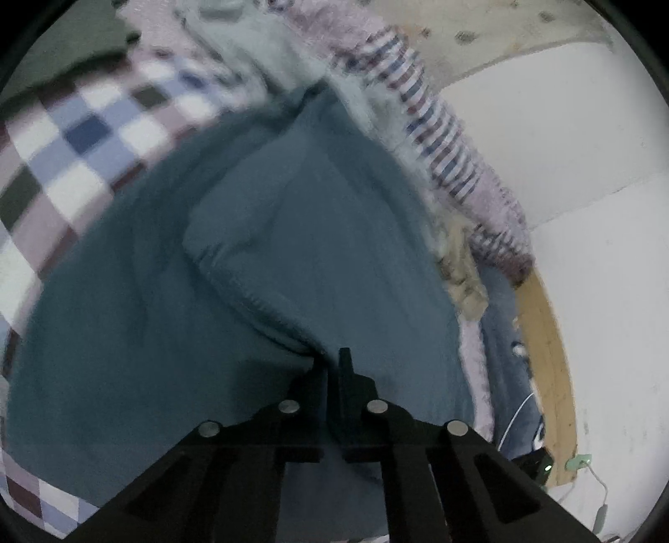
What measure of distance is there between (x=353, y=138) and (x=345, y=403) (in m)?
0.238

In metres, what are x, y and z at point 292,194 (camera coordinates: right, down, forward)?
(-0.023, -0.059, 0.151)

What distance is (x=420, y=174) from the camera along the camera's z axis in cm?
41.2

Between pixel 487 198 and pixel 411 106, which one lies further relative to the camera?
pixel 487 198

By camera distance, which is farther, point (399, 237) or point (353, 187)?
point (399, 237)

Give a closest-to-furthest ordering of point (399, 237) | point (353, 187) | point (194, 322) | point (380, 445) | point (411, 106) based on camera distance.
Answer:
point (380, 445) < point (194, 322) < point (353, 187) < point (399, 237) < point (411, 106)

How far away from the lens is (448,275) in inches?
18.53

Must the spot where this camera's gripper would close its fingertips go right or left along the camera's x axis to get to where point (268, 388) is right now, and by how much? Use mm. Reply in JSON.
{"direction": "left", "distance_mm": 26}

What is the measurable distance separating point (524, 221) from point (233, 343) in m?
1.427

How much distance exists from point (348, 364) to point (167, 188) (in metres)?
0.116

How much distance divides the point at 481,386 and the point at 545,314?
2.296 ft

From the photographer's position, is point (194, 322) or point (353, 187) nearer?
point (194, 322)

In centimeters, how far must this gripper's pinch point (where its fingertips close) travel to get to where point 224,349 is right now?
5.5

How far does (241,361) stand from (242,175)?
9.5 centimetres

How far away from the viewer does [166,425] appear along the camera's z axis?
71 mm

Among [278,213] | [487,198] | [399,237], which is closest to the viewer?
[278,213]

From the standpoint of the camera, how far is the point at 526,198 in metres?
1.155

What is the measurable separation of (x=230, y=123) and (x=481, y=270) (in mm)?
1179

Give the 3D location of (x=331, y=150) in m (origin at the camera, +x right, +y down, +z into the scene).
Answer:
(0.002, -0.124, 0.206)

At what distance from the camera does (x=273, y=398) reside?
0.101 meters

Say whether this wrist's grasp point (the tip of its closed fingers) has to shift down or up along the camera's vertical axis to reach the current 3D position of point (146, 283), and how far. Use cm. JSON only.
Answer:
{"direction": "up", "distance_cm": 3.7}

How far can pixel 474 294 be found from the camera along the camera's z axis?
2.039 feet

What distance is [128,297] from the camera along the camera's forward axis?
0.076 meters

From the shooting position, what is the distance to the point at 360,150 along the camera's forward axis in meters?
0.226

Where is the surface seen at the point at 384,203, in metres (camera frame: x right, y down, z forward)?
(0.056, -0.087, 0.247)

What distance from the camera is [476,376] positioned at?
65.1 cm

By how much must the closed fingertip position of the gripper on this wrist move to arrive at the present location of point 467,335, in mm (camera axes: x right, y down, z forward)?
(378, 91, 495)
